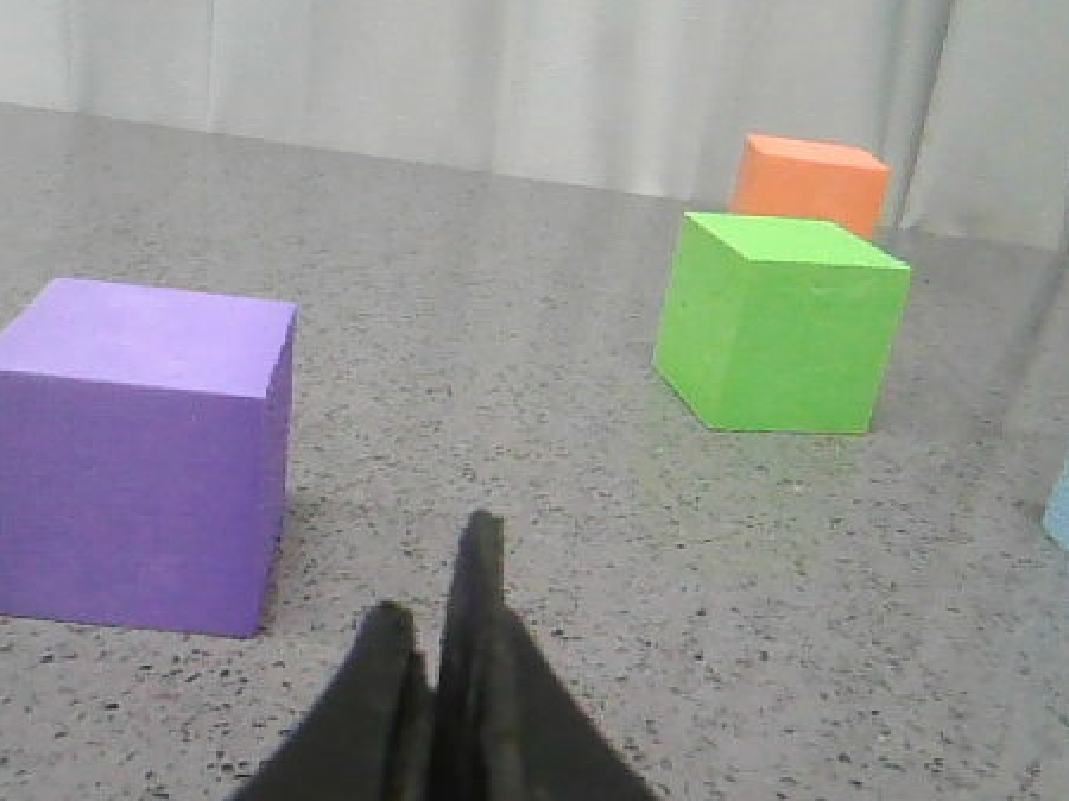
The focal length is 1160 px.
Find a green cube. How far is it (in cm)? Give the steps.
Pixel: (780, 322)
Endpoints: (664, 307), (889, 345)
Apparent size = √((889 − 664)² + (345 − 307)²) = 228 px
Actual size ≈ 8.2 cm
Distance from the camera = focal length × actual size ÷ apparent size = 1160 × 8.2 ÷ 228 = 41.7 cm
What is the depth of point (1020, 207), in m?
0.730
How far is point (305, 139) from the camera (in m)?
0.752
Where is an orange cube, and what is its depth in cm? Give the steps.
Pixel: (811, 181)
Endpoints: (738, 168), (886, 196)
Apparent size = √((886 − 738)² + (196 − 168)²) = 151 px
Actual size ≈ 7.3 cm
Distance from the camera = focal length × actual size ÷ apparent size = 1160 × 7.3 ÷ 151 = 56.1 cm
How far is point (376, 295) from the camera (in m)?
0.495
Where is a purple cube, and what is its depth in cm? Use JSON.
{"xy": [136, 455], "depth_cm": 24.4}
